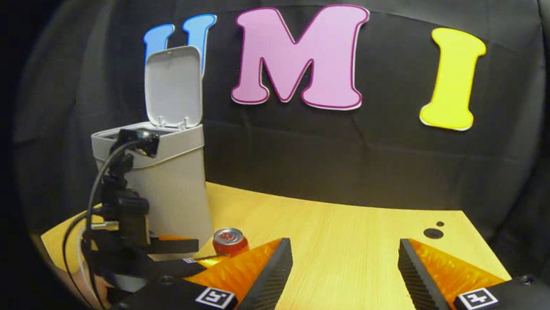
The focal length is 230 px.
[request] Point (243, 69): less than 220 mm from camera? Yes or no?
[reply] no
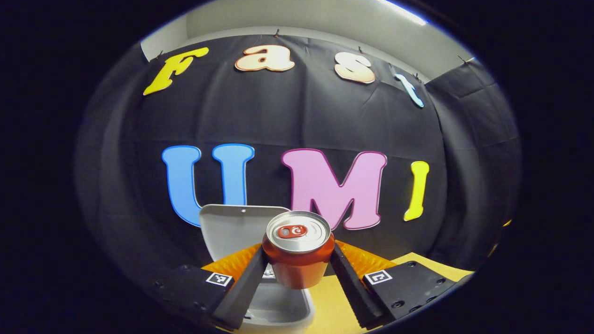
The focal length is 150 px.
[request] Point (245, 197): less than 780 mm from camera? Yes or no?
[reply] yes
